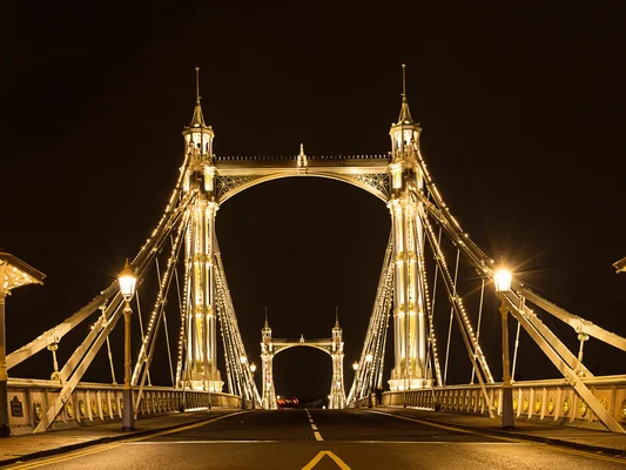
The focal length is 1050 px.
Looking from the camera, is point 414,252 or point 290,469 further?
point 414,252

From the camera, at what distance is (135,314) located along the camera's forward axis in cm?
5457

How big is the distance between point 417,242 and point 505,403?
24.0 meters

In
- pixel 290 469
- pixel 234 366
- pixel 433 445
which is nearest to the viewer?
pixel 290 469

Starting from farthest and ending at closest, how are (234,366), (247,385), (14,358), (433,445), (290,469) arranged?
(247,385) > (234,366) > (14,358) > (433,445) > (290,469)

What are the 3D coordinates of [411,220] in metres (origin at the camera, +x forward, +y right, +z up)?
(43.82, 4.11, 0.61)

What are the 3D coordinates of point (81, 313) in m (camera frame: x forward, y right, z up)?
(23.76, -5.20, -1.75)

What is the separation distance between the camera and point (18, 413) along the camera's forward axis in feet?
61.0

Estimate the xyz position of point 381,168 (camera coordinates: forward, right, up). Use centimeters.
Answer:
(4590, 297, 289)

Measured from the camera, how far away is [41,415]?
776 inches

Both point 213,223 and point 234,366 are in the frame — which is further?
point 234,366

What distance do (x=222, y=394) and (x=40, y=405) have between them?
2624 cm

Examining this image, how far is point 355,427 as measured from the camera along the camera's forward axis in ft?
75.2

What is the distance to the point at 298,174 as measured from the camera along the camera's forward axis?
155 feet

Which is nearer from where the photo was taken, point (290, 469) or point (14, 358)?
point (290, 469)

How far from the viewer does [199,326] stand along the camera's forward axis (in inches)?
1742

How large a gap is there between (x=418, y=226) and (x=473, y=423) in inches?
838

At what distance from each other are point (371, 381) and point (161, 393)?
1088 inches

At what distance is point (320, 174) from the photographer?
155 feet

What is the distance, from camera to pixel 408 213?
44.1m

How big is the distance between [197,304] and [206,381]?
3.20m

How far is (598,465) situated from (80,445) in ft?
25.7

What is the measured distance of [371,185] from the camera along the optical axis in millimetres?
46156
